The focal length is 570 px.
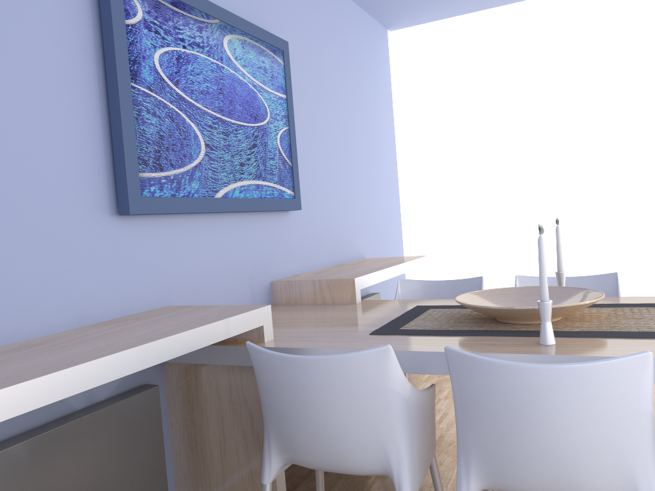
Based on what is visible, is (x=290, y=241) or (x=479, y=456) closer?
(x=479, y=456)

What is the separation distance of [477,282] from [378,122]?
2.05m

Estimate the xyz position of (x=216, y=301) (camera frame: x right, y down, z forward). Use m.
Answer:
(-0.48, 0.24, 2.47)

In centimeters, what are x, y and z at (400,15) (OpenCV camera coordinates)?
(57, -181, 447)

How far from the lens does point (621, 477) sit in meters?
1.24

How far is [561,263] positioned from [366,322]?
0.83 meters

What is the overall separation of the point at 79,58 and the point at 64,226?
22.2 inches

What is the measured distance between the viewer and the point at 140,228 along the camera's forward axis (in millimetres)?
2082

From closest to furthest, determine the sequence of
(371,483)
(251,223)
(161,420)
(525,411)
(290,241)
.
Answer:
(525,411), (161,420), (371,483), (251,223), (290,241)

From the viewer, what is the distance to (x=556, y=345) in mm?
1592

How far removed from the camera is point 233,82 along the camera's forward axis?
8.37 feet

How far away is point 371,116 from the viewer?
4315 millimetres

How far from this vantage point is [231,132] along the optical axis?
2.52m

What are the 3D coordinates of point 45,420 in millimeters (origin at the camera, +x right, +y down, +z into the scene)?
(-841, 523, 1689)

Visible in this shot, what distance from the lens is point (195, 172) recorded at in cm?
228

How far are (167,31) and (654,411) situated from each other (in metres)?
2.01

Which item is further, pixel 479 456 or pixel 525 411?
pixel 479 456

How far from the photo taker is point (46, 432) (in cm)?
160

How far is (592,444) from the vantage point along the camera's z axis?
123 cm

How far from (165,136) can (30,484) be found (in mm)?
1229

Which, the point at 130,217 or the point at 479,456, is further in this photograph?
the point at 130,217

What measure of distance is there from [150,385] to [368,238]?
2378 mm

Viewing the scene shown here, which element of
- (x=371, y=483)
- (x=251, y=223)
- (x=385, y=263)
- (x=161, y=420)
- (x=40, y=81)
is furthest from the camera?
(x=385, y=263)
